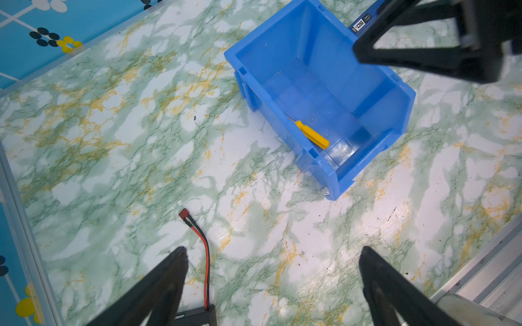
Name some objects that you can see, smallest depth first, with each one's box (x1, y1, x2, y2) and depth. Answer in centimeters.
yellow screwdriver: [285, 115, 330, 150]; 31.4 cm
blue plastic bin: [225, 0, 415, 200]; 36.2 cm

